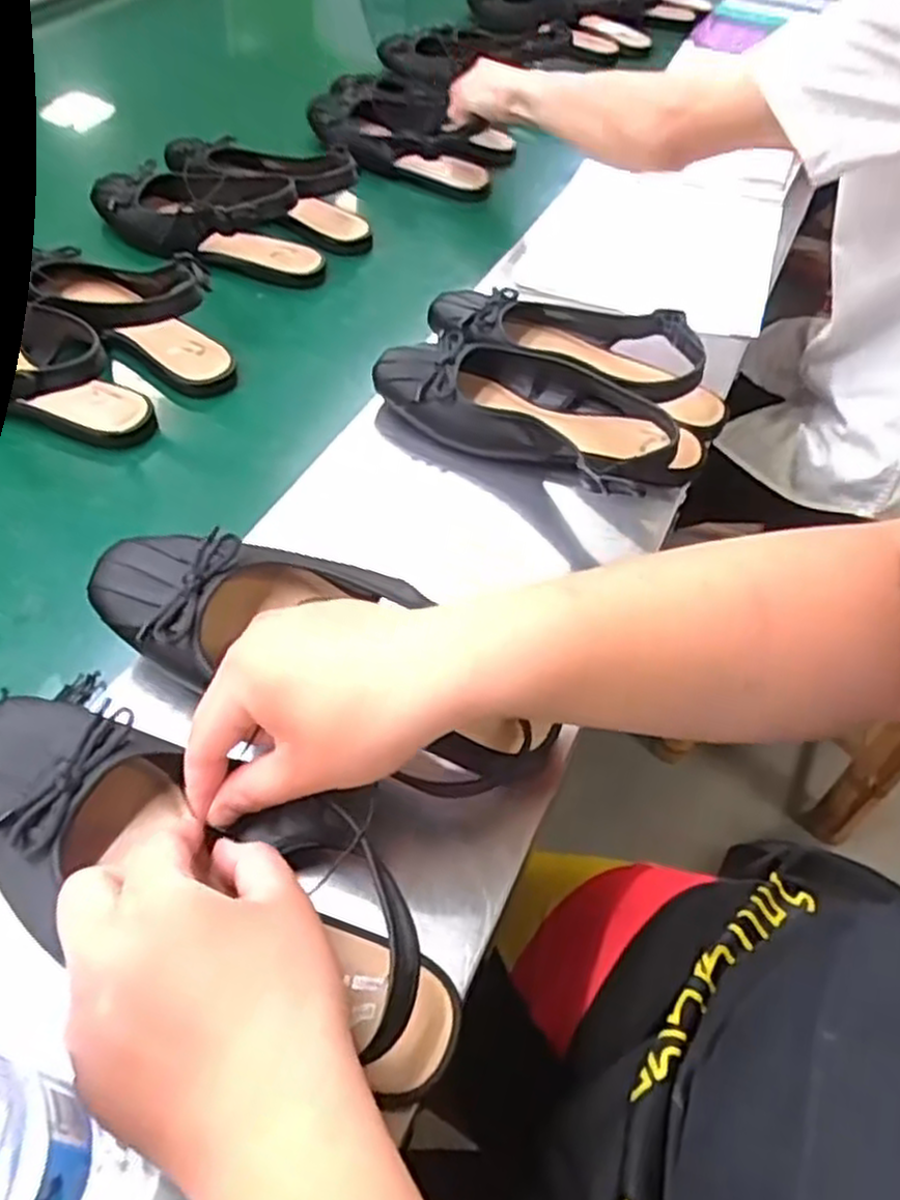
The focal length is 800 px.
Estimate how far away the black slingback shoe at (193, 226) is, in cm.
75.2
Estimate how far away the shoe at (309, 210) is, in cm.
81.3
